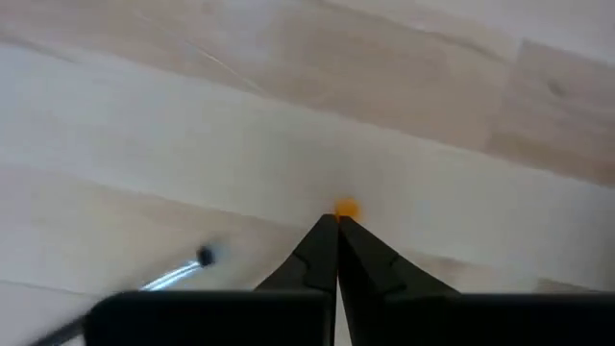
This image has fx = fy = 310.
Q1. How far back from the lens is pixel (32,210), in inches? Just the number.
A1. 4.5

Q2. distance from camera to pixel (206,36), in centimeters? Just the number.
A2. 10.7

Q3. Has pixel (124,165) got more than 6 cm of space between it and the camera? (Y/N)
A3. Y

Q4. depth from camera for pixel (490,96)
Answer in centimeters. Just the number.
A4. 11.9

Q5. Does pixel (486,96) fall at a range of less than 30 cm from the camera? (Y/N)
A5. Y

